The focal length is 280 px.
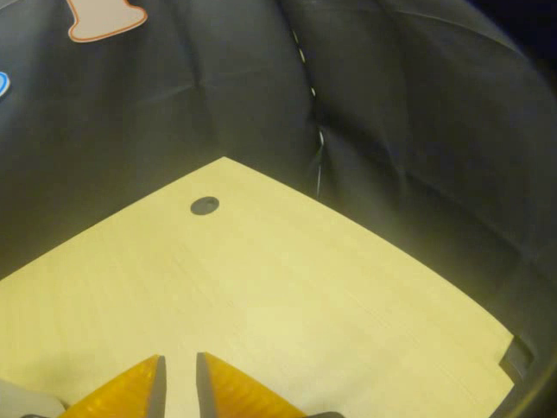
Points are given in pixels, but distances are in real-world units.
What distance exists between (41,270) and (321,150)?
694mm

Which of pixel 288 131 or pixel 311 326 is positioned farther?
pixel 288 131

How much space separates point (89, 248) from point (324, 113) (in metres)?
0.584

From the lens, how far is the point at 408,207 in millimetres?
547

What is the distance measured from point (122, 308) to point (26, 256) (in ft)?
1.055

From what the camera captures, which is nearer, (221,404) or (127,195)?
(221,404)

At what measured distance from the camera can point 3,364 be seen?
0.184 meters

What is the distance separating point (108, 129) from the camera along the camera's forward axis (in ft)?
1.367

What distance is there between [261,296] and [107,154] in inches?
15.10

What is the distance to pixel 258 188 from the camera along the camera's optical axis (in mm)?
483

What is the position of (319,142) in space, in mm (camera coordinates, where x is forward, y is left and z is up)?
(718, -116, 191)

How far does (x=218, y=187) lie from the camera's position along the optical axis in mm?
507

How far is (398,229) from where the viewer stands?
58.2cm

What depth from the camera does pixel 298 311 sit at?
27.3cm

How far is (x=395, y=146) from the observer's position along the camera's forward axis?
0.511m

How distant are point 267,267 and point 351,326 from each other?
12.8cm

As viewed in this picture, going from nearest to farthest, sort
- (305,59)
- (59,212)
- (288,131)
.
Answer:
(59,212)
(305,59)
(288,131)

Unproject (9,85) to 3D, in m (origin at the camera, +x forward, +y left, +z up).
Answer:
(0.255, 0.366, 0.254)

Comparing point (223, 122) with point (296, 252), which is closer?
point (296, 252)

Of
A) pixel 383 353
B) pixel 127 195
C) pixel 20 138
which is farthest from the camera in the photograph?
pixel 127 195

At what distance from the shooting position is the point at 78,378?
18.8 centimetres

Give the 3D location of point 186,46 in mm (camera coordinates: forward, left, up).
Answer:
(444, 131, 358)

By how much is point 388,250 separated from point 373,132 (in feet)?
1.015
